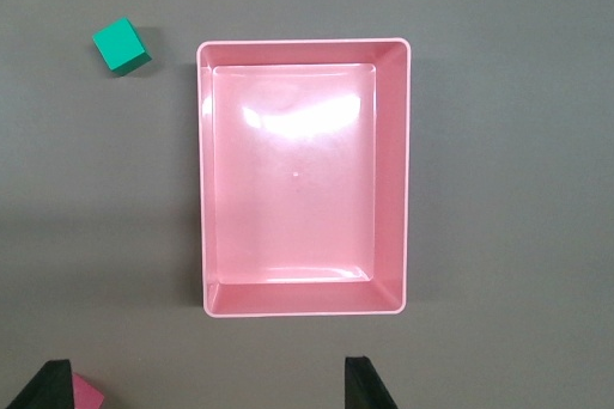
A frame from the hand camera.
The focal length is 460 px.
The gap between the jaw tips and the pink tray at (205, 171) is about 43.3cm.
